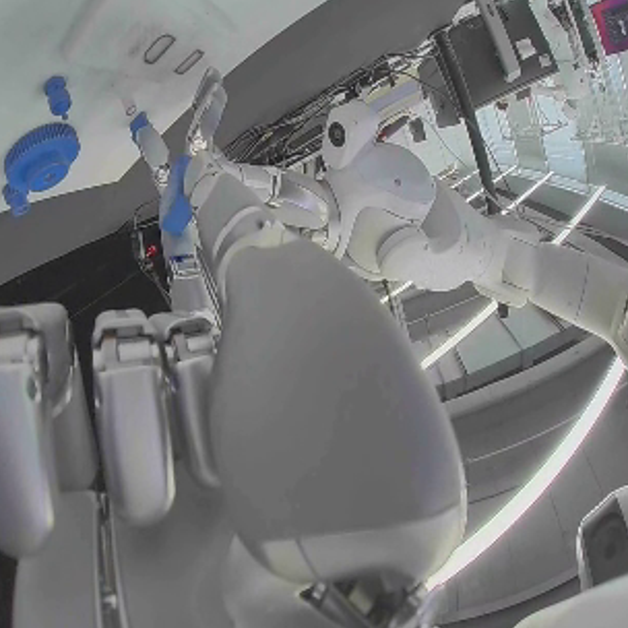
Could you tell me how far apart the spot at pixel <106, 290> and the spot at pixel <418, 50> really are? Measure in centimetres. 102.0
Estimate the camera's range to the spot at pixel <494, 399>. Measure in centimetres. 301.9
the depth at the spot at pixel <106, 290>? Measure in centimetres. 72.2
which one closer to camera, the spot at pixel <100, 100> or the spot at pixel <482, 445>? spot at pixel <100, 100>
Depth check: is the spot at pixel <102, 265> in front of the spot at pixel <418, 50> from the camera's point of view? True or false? false
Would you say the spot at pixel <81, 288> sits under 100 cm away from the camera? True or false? true
